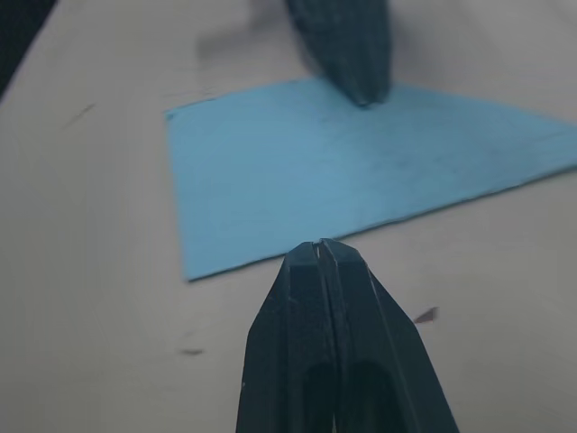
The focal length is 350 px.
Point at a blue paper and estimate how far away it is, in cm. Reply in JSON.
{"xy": [281, 166], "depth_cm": 12.7}
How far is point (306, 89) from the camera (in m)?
0.142
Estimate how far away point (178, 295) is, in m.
0.105
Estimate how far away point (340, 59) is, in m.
0.128
